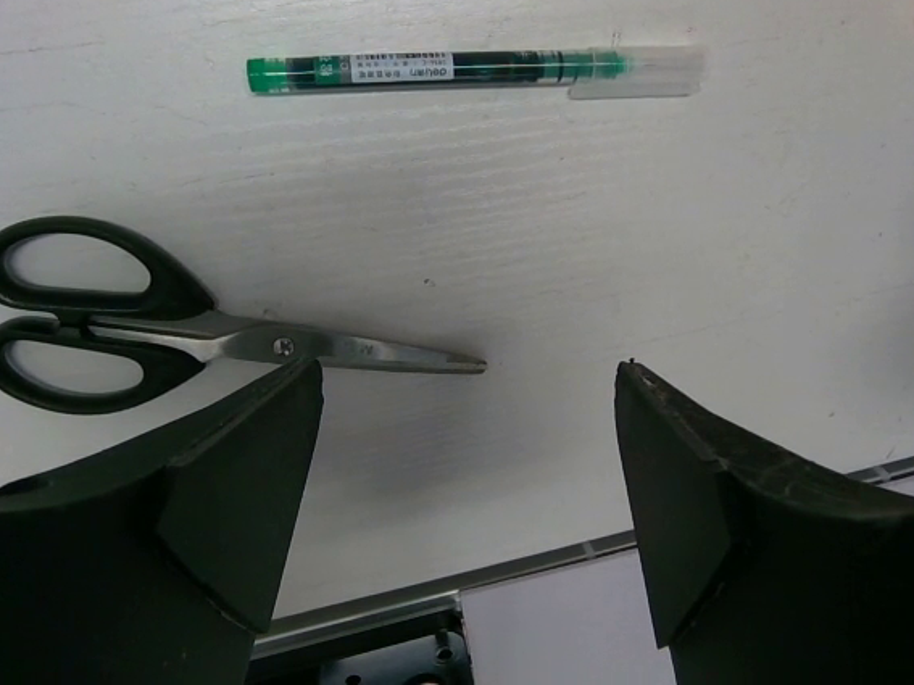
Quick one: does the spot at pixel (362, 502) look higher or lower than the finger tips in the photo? In the photo, the spot at pixel (362, 502) appears lower than the finger tips.
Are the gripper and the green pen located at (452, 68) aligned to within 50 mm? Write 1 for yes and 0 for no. 1
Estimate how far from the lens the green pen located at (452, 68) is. About 187 mm from the camera.
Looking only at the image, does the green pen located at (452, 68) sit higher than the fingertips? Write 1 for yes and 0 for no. 1.
